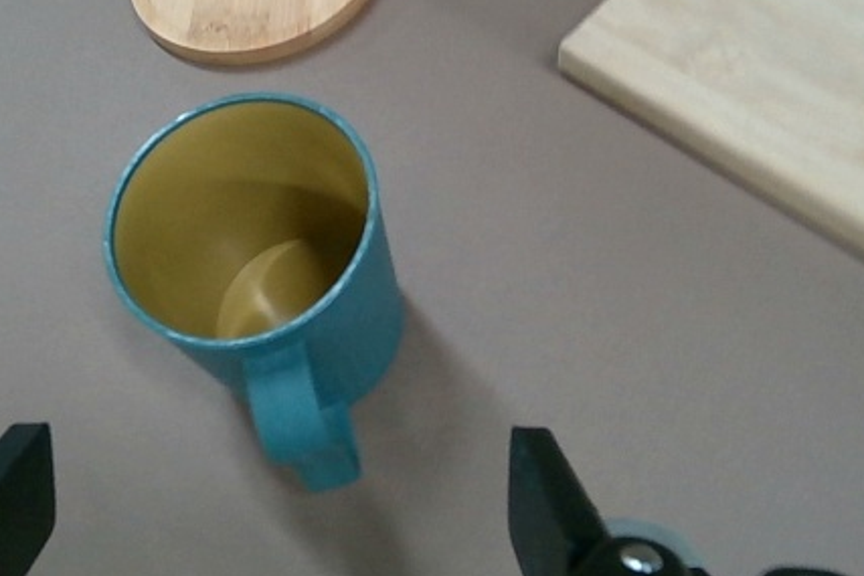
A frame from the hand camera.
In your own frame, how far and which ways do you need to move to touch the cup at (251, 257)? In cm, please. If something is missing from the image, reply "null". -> 2.2 centimetres left, then 1.5 centimetres up, then 16.0 centimetres forward
